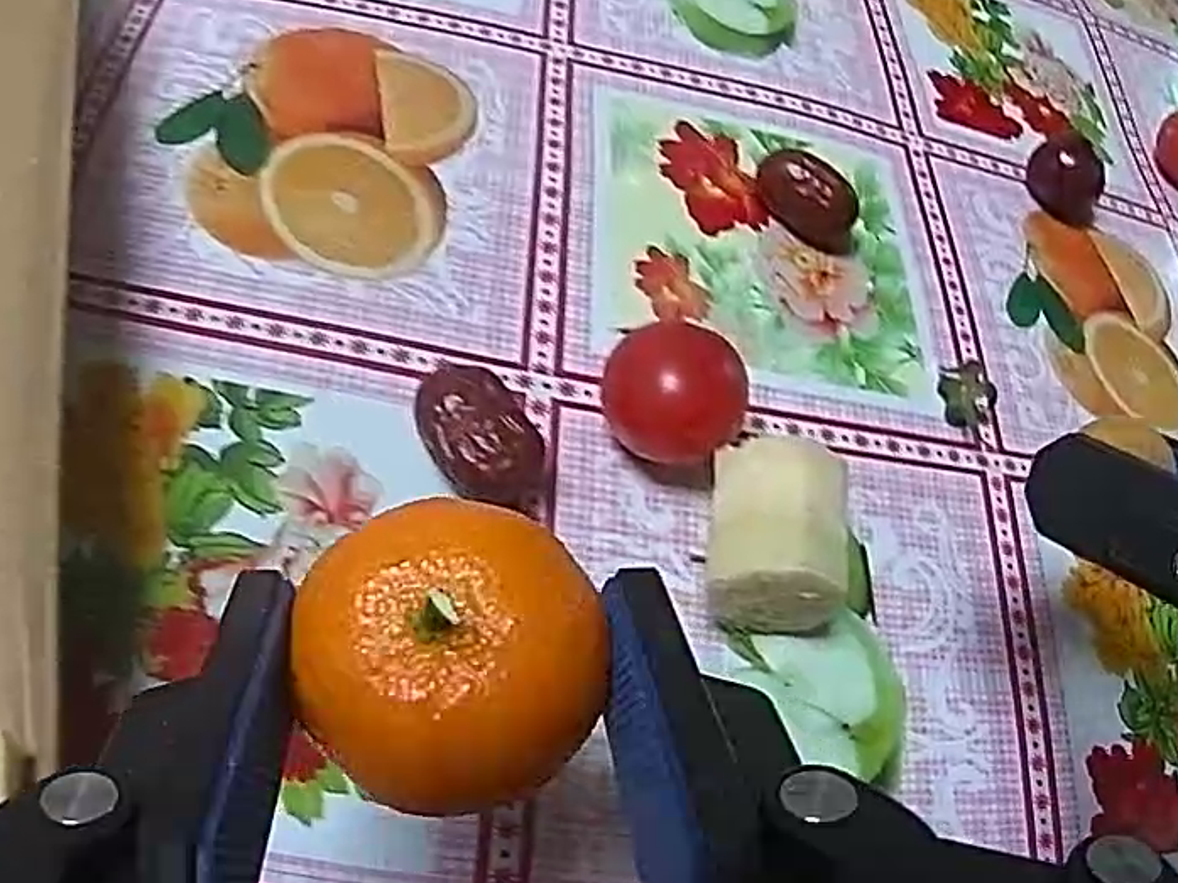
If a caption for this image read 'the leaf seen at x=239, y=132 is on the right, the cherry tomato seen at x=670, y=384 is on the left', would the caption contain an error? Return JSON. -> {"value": "yes"}
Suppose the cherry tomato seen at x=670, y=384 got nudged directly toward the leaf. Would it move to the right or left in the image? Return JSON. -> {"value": "left"}
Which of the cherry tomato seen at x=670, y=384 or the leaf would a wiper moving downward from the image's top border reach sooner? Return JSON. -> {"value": "the leaf"}
